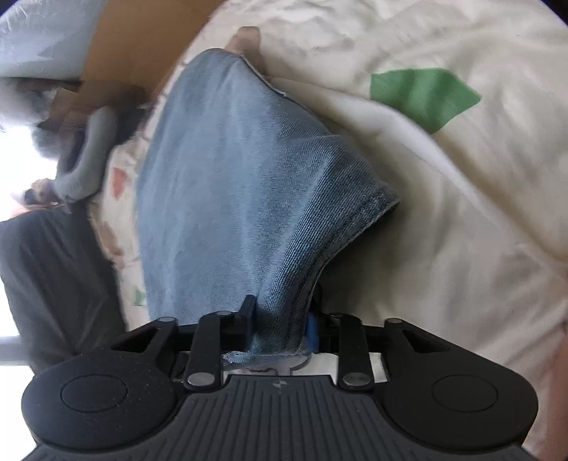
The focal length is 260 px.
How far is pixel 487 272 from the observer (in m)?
0.101

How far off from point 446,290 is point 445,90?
0.377 ft

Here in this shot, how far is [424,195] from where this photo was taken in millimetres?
126

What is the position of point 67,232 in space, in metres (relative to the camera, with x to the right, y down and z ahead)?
(-0.575, -0.020, 0.547)

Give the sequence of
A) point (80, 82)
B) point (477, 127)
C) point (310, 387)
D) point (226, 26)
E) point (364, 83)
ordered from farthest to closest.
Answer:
point (80, 82)
point (226, 26)
point (364, 83)
point (477, 127)
point (310, 387)

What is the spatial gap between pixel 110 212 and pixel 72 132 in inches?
13.09

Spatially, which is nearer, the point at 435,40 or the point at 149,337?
the point at 149,337

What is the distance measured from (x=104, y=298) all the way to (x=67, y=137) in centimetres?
48.8

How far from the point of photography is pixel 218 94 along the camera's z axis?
0.182 metres

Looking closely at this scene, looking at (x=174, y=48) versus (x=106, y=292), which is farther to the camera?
(x=106, y=292)

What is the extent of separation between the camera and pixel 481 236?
104 millimetres

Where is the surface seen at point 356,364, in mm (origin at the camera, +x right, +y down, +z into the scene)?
(21, 34, 65)

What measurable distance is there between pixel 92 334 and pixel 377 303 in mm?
727

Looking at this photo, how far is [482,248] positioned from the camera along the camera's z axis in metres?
0.103

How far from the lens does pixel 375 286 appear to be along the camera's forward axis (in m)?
0.148

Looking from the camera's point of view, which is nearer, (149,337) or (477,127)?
(149,337)

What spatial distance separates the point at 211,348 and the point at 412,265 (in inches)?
4.42

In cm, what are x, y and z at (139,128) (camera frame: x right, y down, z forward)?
(-31.4, -25.0, 49.3)

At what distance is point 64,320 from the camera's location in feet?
1.683

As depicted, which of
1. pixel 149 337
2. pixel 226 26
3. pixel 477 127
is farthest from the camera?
pixel 226 26

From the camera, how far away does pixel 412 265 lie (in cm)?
13.2

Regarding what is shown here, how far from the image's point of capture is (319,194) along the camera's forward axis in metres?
0.106

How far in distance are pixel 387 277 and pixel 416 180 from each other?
0.058m
